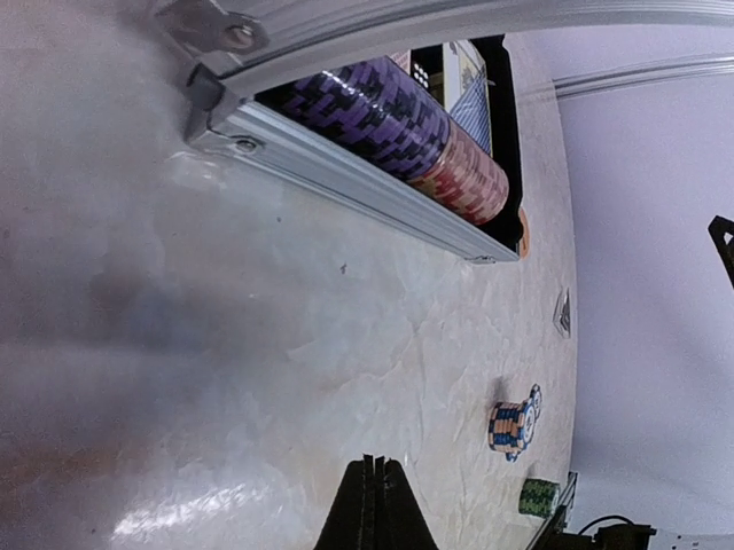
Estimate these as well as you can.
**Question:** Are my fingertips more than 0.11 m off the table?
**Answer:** Nope

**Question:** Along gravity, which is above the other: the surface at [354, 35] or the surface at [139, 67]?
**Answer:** The surface at [354, 35]

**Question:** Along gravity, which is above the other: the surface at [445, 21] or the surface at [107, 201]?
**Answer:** The surface at [445, 21]

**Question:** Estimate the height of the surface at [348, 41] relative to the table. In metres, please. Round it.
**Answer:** Around 0.07 m

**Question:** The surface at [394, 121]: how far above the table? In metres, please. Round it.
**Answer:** Around 0.04 m

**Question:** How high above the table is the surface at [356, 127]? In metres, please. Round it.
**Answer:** Around 0.03 m

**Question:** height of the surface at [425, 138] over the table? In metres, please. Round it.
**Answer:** Around 0.04 m

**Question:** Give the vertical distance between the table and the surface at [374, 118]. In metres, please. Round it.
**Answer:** Around 0.04 m

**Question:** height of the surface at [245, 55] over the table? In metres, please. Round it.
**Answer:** Around 0.05 m

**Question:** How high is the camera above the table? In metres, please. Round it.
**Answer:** Around 0.11 m

